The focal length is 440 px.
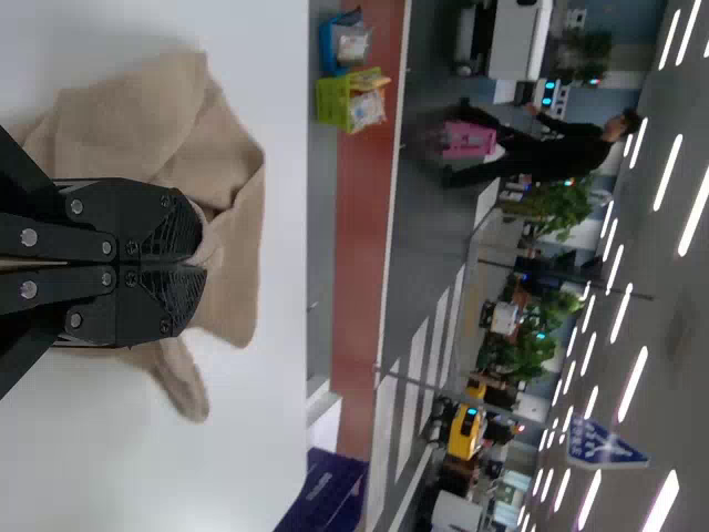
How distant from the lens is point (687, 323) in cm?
477.7

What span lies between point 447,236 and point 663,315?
3.163 metres

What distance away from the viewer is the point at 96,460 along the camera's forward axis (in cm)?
38.9

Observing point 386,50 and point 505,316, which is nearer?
point 386,50

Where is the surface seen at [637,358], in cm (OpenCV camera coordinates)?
(418.4, 142.9, 635.5)

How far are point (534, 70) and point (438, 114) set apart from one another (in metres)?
0.893

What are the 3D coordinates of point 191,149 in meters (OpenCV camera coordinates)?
(-0.145, -0.101, 0.387)

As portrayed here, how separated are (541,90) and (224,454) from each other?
8624 mm

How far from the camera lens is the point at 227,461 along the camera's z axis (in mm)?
574

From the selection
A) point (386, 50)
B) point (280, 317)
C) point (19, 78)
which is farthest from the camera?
point (386, 50)

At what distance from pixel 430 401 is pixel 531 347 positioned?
5077 millimetres

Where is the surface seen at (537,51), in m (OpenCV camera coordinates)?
(1.557, -1.780, 3.650)

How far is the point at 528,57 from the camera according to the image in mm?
3647

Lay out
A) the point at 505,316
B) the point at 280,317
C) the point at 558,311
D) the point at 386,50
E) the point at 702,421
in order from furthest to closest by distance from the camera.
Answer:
the point at 558,311 → the point at 505,316 → the point at 702,421 → the point at 386,50 → the point at 280,317

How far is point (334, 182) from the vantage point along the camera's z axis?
7.760ft

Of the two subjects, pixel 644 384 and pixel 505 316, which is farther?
pixel 505 316

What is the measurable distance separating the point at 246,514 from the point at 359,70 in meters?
2.008

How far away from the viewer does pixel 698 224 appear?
202.41 inches

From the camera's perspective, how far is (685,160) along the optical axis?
641.1 cm

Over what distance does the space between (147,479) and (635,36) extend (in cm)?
1406.2

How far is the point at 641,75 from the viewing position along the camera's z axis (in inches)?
442.66

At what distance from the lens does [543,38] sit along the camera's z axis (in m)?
3.609
